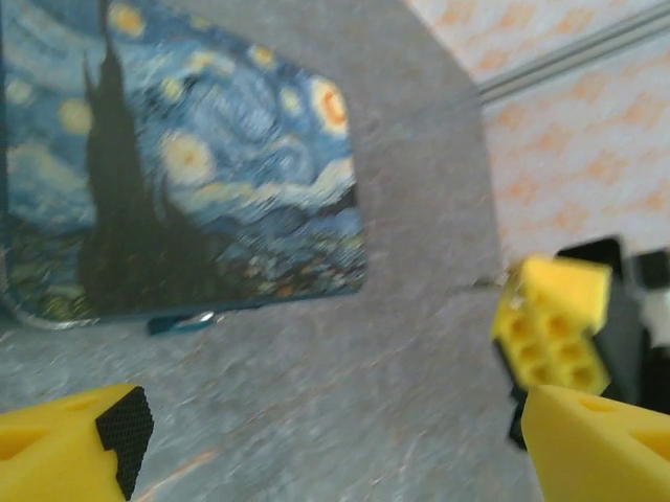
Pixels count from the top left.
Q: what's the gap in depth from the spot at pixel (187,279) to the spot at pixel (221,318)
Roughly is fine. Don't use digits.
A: Ninety-five millimetres.
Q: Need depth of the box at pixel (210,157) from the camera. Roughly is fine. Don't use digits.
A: One hundred seventy-two millimetres.
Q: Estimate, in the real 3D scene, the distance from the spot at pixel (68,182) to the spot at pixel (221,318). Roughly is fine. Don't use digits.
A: One hundred thirty-six millimetres.
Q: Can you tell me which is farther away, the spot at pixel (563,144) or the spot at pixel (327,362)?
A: The spot at pixel (563,144).
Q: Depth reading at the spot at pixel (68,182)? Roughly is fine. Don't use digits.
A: One hundred twenty-nine millimetres.
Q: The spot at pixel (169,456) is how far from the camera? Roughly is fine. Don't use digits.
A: Two hundred eleven millimetres.
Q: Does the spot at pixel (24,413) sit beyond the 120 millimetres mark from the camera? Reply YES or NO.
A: NO.
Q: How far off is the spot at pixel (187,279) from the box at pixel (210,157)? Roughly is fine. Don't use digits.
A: Fifty-three millimetres.
